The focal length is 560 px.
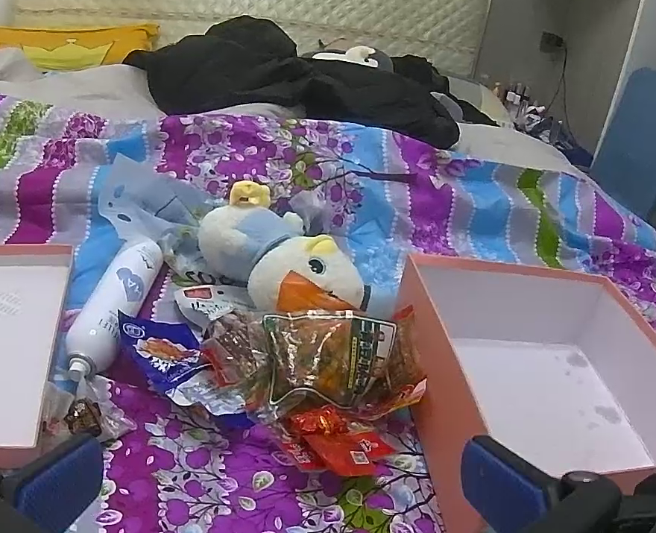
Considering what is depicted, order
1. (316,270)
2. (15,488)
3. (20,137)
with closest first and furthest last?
(15,488)
(316,270)
(20,137)

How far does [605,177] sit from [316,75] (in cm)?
139.6

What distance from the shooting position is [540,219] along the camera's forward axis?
3.283ft

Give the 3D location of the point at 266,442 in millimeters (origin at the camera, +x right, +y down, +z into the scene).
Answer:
(-58, 167, 511)

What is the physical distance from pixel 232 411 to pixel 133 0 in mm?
1834

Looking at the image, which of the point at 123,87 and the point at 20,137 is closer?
the point at 20,137

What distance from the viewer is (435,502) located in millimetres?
487

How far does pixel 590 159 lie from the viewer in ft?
6.874

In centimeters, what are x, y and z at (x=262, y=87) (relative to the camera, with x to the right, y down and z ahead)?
(-13.0, -36.9, 110.1)

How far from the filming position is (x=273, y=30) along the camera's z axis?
4.234 feet

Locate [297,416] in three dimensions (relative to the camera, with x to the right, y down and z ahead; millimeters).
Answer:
(-28, 142, 519)

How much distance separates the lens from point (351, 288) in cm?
64.7

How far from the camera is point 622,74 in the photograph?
1885 mm

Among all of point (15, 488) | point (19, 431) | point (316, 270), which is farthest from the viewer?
point (316, 270)

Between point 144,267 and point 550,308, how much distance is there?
544 mm

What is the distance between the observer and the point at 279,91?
3.569 feet

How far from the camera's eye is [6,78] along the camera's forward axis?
1.123 meters

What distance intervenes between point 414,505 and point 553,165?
1.068 metres

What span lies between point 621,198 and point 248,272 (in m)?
1.757

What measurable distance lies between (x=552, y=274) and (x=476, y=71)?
1.784 metres

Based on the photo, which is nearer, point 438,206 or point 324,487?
point 324,487

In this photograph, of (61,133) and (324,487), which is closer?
(324,487)

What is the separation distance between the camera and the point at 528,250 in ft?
3.273
